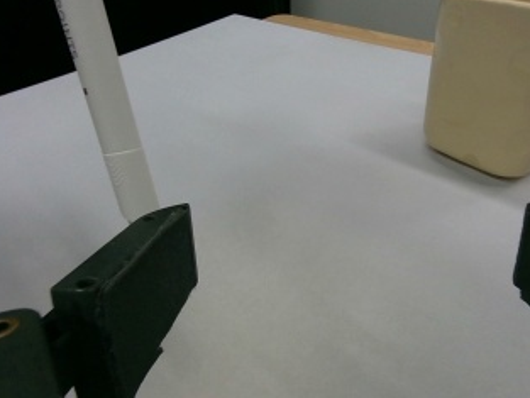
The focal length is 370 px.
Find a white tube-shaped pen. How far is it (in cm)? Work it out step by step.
Position in the image: (102, 88)
Opposite edges: (88, 108), (128, 95)
Span in the image = sqrt((128 - 88)^2 + (108 - 95)^2) = 42 px
Real span ≈ 1.3 cm
Distance = focal length * real span / span in the image = 370 * 1.3 / 42 = 11.5 cm
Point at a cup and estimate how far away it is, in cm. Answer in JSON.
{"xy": [522, 39], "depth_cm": 18.6}
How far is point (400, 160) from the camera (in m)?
0.271
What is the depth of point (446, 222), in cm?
22.1
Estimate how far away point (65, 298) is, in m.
0.059
